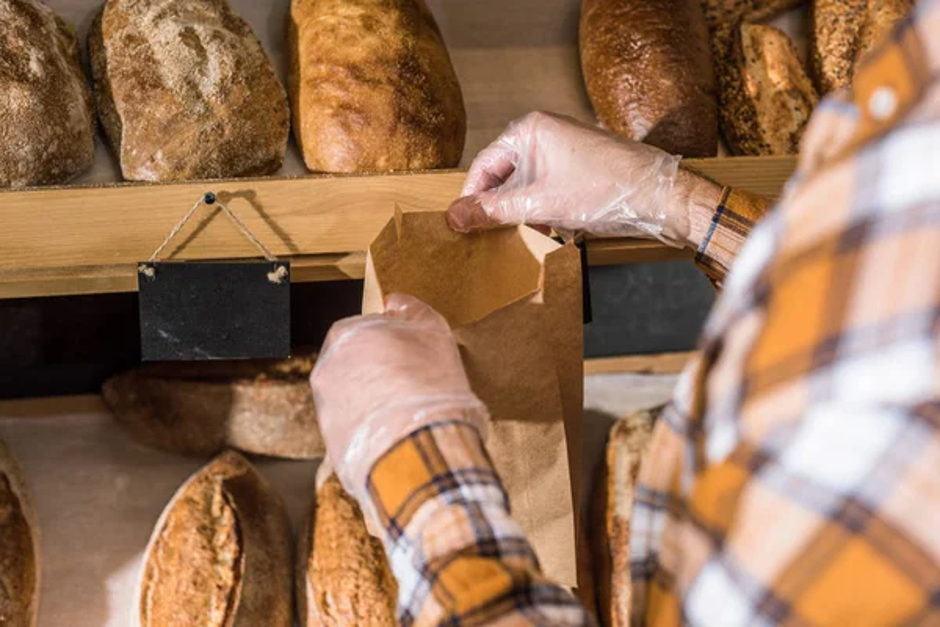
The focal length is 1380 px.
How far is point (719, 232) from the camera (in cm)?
107.8
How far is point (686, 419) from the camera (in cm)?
74.8
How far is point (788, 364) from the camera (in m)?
0.681
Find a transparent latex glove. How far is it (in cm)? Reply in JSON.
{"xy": [574, 182], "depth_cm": 109.3}
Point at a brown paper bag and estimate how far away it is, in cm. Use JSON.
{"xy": [505, 356], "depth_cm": 102.2}
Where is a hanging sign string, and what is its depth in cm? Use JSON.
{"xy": [232, 218], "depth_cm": 108.9}
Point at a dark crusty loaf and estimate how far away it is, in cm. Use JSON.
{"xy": [220, 406], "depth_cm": 128.9}
